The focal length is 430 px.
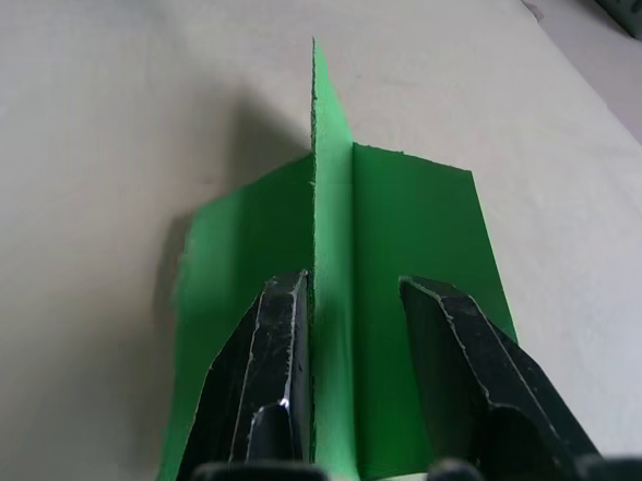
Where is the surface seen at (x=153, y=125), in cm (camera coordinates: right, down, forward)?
(-6.3, -4.3, 15.9)

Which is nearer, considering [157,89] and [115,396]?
[115,396]

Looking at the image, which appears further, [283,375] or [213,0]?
[213,0]

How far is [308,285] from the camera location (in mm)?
93

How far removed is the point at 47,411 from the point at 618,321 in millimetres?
195

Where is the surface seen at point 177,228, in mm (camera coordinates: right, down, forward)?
(-47, -4, 139)

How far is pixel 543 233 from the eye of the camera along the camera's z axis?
0.602ft

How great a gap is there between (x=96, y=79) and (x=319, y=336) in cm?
13.7

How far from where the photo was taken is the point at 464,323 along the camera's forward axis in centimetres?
7.1

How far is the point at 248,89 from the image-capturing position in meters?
0.186

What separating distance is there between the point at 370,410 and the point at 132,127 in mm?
127

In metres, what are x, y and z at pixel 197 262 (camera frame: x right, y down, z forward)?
(-0.038, 0.007, 0.133)

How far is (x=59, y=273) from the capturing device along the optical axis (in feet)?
0.395

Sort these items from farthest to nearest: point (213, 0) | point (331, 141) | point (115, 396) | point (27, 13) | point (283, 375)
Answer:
1. point (213, 0)
2. point (27, 13)
3. point (331, 141)
4. point (115, 396)
5. point (283, 375)

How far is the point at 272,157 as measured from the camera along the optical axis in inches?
6.63

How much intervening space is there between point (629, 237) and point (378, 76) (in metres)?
0.145

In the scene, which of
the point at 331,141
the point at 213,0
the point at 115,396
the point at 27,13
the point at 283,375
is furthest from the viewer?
the point at 213,0

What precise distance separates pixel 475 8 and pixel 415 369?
0.299 m

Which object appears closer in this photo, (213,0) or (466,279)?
(466,279)

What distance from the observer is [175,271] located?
0.131 metres

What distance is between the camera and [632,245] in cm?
19.8

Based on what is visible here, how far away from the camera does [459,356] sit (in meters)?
0.067
